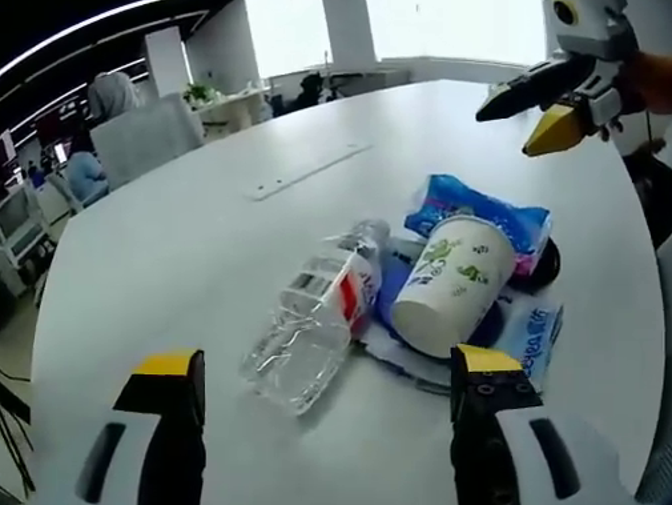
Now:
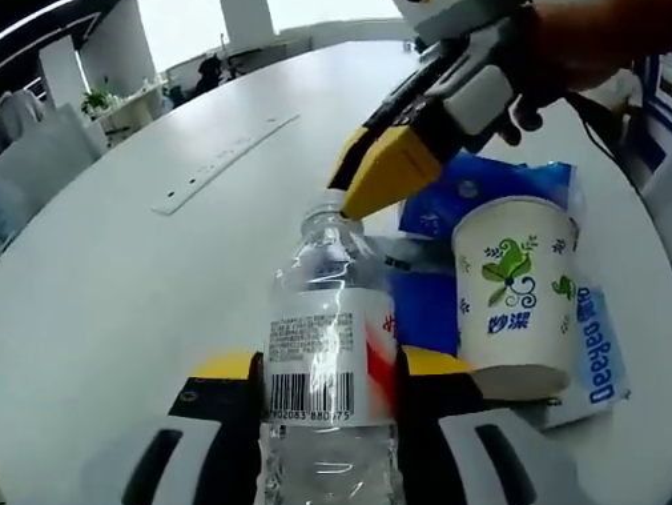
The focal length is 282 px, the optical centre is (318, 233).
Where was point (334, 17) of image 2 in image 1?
[433, 53]
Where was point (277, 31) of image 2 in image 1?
[379, 58]
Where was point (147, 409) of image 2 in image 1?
[201, 312]
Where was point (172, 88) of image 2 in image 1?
[273, 96]
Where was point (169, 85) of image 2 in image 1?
[271, 93]
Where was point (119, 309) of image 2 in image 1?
[201, 254]
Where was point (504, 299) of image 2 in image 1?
[424, 269]
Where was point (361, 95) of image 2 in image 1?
[430, 136]
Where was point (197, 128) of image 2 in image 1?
[291, 139]
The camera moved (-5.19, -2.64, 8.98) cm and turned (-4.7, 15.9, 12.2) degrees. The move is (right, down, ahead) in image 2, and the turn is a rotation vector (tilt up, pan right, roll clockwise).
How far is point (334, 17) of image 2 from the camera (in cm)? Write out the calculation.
In image 1: (433, 53)
Lens distortion: too large to triangulate
Estimated depth ≈ 201.0 cm
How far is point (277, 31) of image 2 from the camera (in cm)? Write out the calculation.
In image 1: (379, 58)
Lens distortion: too large to triangulate
Estimated depth ≈ 228.5 cm
